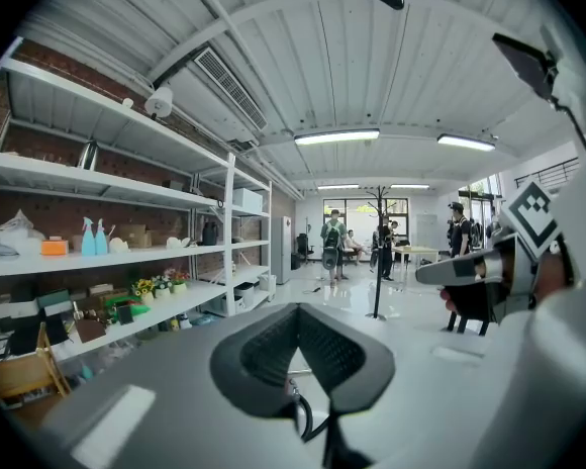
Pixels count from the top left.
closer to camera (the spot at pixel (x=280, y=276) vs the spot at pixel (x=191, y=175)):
spot at pixel (x=191, y=175)
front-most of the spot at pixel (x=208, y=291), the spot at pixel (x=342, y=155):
spot at pixel (x=208, y=291)
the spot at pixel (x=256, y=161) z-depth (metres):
2.67
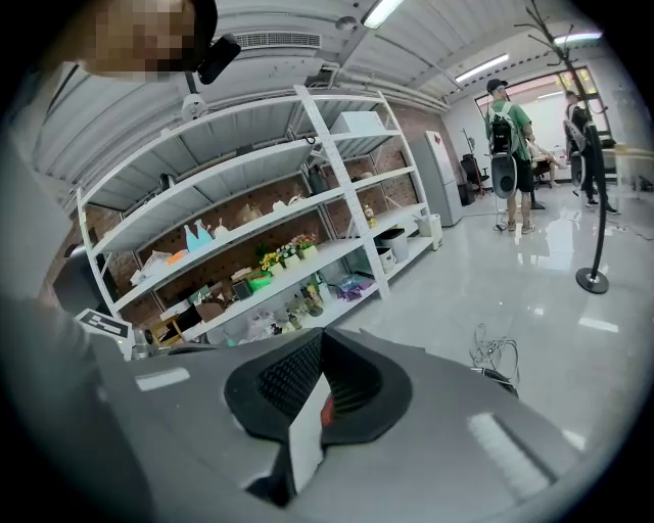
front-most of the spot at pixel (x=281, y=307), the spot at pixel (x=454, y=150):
spot at pixel (x=281, y=307)
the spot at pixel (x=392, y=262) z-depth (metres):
1.33
